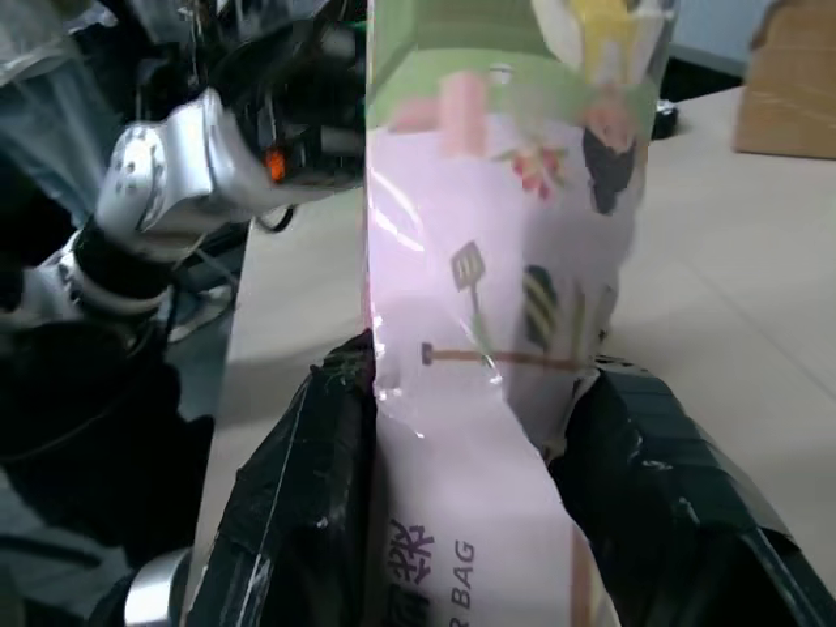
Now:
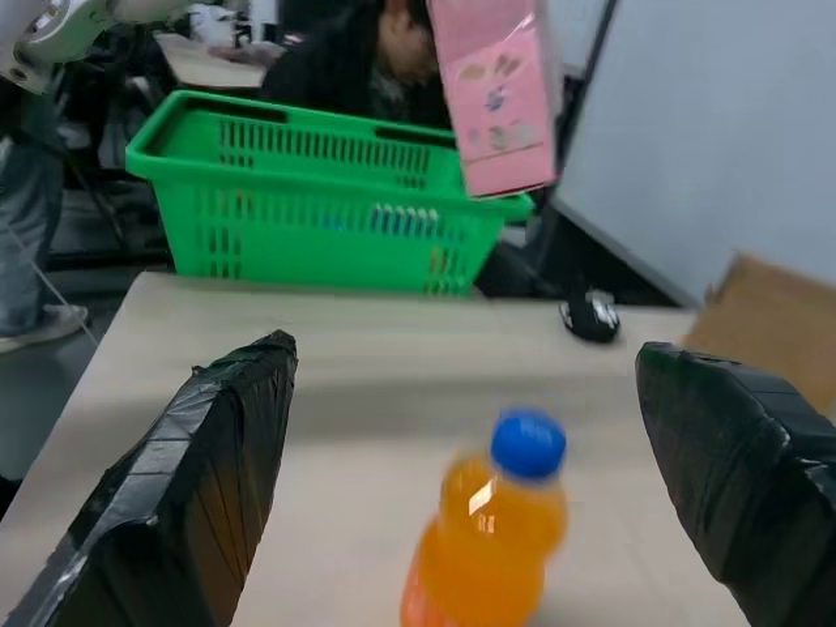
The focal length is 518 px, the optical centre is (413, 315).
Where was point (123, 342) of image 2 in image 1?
[259, 255]
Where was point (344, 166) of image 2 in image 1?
hidden
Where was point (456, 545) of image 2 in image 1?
hidden
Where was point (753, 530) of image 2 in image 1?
on the gripper
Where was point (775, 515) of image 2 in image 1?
on the gripper
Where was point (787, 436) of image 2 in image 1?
on the gripper
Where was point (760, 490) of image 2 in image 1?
on the gripper
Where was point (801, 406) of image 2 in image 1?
on the gripper
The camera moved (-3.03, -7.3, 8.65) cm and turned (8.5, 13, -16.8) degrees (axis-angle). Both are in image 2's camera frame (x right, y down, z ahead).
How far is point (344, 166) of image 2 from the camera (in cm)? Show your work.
In image 1: hidden, so can't triangulate
Estimated depth ≈ 74.2 cm
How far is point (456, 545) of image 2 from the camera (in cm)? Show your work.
In image 1: hidden, so can't triangulate
Estimated depth ≈ 21.0 cm
